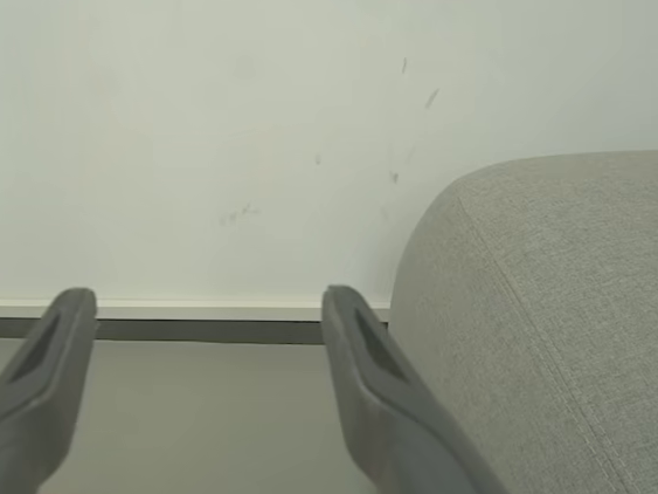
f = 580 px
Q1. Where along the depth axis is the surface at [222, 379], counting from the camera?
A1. 745 millimeters

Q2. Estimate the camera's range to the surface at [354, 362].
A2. 93 millimeters

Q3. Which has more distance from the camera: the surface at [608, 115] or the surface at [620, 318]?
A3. The surface at [608, 115]

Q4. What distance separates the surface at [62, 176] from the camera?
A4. 677 millimeters

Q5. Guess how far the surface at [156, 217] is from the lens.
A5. 709 millimeters

